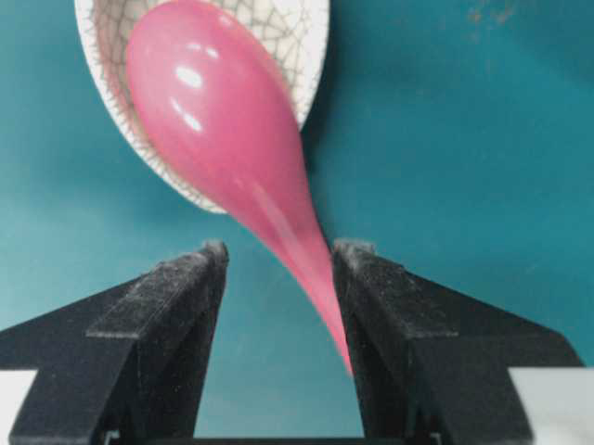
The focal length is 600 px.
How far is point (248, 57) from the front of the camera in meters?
0.154

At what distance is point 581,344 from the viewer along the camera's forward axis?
254 mm

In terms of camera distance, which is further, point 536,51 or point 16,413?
point 536,51

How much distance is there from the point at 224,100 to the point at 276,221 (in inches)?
1.43

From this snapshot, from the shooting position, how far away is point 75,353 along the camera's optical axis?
0.086 m

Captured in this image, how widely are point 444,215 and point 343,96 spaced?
0.059 meters

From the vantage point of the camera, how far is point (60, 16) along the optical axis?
165 mm

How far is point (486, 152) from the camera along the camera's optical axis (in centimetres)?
21.5

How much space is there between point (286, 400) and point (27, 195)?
0.115 meters

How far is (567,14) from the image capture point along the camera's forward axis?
0.206 meters

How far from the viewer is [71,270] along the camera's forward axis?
0.187 metres

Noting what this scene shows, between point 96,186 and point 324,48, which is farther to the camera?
point 96,186

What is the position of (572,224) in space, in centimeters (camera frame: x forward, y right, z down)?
(23.4, 10.8, -0.3)

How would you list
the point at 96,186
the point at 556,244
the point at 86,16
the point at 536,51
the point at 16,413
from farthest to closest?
the point at 556,244
the point at 536,51
the point at 96,186
the point at 86,16
the point at 16,413

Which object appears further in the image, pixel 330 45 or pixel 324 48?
pixel 330 45

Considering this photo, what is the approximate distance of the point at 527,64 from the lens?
0.683ft

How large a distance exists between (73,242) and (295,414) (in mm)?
103

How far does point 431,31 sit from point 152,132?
98 mm

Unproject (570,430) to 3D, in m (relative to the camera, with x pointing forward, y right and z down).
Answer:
(0.072, 0.033, 0.024)

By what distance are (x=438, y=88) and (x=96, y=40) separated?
11.1cm

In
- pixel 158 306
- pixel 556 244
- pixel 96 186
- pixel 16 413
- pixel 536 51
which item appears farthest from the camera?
pixel 556 244

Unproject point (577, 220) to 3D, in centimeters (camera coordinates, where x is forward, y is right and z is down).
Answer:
(23.4, 11.0, -0.4)

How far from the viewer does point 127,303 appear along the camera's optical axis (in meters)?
0.105
